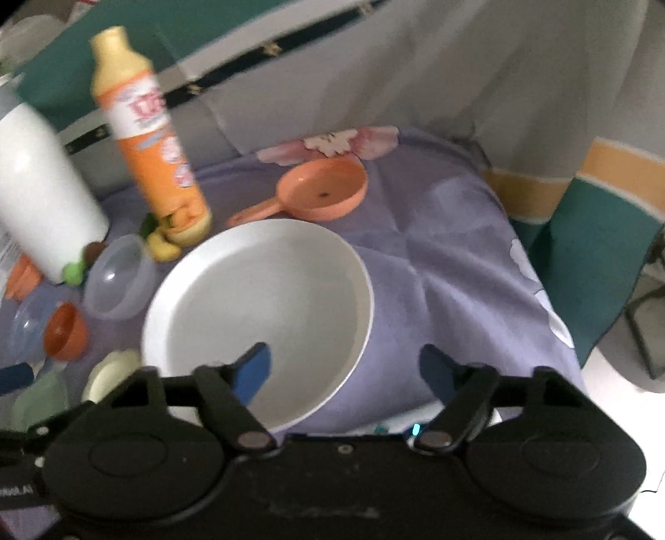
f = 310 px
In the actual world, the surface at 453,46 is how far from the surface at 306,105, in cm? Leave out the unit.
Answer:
17.9
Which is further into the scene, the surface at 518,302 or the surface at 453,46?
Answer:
surface at 453,46
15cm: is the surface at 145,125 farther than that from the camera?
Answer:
Yes
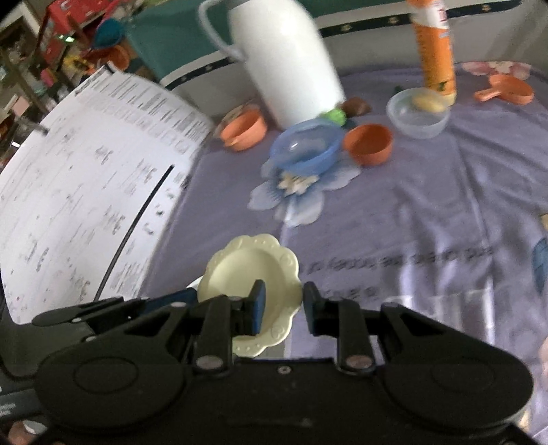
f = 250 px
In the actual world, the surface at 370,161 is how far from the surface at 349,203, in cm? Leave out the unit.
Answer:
6.2
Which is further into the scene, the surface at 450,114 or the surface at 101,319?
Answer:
surface at 450,114
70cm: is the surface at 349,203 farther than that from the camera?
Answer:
No
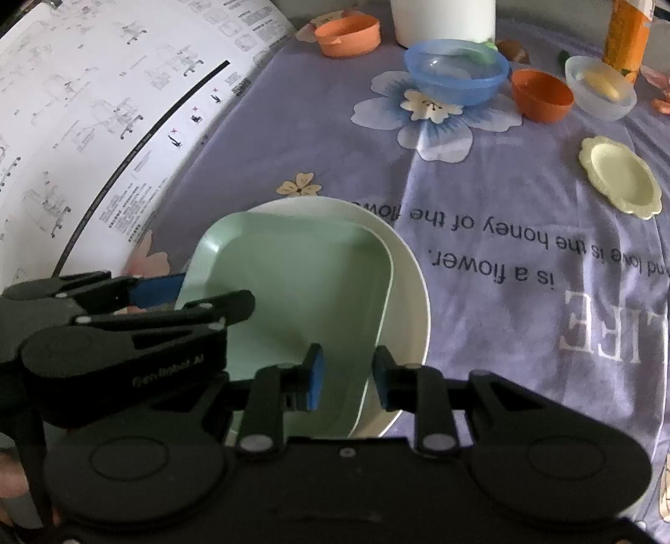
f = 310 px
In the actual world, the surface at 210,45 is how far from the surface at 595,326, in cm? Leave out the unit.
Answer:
59.1
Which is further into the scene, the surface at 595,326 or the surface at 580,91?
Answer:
surface at 580,91
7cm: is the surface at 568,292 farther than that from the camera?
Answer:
Yes
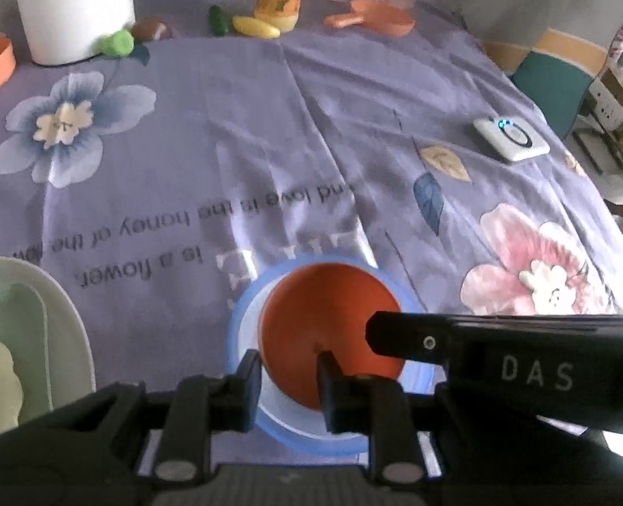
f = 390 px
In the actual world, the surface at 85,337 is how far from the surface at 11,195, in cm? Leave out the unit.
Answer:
16.9
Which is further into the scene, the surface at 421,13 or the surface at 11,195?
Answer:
surface at 421,13
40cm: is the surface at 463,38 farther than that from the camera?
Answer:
Yes
